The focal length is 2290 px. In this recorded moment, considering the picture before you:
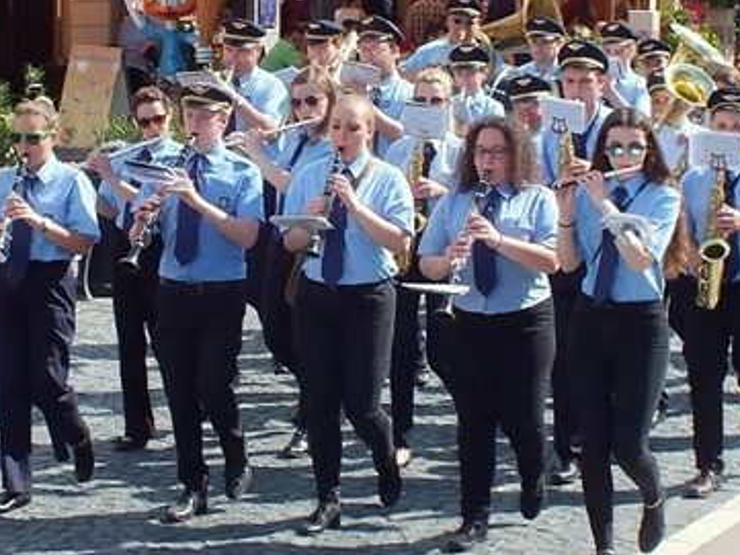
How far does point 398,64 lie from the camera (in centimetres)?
1380

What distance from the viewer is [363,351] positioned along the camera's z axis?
878 centimetres

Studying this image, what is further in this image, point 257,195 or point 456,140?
point 456,140

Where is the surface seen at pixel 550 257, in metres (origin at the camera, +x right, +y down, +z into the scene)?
(0.66, -0.08, 8.43)

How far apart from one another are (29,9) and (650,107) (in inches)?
626

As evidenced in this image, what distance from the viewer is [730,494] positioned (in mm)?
9673

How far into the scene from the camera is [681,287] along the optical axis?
387 inches

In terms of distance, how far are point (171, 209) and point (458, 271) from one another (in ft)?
4.34

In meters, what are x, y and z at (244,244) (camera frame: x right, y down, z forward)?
(-0.49, -0.13, 9.02)

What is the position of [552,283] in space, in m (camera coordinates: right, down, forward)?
(0.81, 0.03, 10.20)

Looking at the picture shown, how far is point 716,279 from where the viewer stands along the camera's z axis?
31.4 feet

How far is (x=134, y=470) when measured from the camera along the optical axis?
1003cm

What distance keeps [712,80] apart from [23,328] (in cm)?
421

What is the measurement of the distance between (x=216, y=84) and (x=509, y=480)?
2150 millimetres

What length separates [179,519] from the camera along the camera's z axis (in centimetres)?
909

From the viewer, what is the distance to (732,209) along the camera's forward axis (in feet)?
31.1

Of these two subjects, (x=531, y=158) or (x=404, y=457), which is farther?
(x=404, y=457)

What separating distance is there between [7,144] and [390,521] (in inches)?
329

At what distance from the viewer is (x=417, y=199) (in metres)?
10.2

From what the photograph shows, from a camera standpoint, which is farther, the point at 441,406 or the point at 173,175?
the point at 441,406

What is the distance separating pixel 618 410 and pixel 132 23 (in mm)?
14798
